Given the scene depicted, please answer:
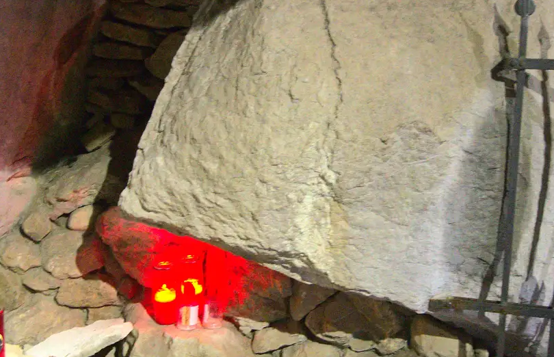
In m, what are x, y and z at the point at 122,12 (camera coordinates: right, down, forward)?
(-0.81, -0.88, 4.35)

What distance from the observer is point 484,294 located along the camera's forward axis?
3101 mm

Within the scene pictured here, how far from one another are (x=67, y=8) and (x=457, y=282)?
7.95 ft

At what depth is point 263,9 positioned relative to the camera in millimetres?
3166

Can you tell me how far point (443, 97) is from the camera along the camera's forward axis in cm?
293

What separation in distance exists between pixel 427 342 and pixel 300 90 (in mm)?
1290

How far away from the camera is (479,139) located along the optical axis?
2.95 m

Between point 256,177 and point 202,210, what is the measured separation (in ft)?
0.85

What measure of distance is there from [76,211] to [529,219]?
2355mm

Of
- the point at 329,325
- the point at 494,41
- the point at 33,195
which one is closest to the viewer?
the point at 494,41

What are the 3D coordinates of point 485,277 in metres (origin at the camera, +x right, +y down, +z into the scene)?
(0.81, 0.39, 3.10)

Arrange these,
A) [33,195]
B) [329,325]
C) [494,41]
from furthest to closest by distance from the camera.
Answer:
[33,195] > [329,325] > [494,41]

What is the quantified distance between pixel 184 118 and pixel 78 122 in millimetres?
1566

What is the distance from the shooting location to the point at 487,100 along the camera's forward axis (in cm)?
296

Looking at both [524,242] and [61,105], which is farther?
[61,105]

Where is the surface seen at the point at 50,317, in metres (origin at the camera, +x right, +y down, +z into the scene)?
(-1.16, 0.72, 4.17)

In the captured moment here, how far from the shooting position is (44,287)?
422 cm

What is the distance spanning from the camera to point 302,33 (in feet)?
10.0

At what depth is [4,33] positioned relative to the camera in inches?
152

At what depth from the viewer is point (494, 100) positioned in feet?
9.74

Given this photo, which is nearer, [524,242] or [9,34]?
[524,242]

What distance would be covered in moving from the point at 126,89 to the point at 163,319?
4.31 ft
